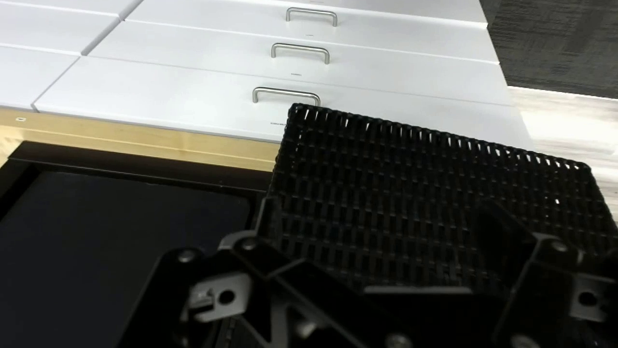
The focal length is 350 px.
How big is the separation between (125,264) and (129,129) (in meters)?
0.209

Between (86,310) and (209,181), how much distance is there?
0.685 feet

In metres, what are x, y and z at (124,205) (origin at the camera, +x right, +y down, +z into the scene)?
(-0.257, 0.041, 0.488)

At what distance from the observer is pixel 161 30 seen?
28.12 inches

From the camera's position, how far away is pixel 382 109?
59.1 cm

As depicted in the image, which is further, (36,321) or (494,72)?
(494,72)

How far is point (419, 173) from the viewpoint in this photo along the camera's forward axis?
360 mm

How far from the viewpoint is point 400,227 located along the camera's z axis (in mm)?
315

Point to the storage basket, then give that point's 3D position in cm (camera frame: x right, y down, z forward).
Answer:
(410,193), at (9.6, 1.7, 34.1)

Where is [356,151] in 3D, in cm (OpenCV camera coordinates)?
(4.8, -2.6, 37.3)

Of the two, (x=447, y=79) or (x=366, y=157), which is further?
(x=447, y=79)

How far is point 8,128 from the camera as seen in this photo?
0.526 meters

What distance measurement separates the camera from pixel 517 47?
121.5cm

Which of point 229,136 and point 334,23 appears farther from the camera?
point 334,23

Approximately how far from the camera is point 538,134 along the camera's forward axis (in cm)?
141.4

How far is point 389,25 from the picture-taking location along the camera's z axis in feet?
2.579

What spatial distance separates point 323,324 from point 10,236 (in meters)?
0.535

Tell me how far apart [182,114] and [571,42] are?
128.3 centimetres
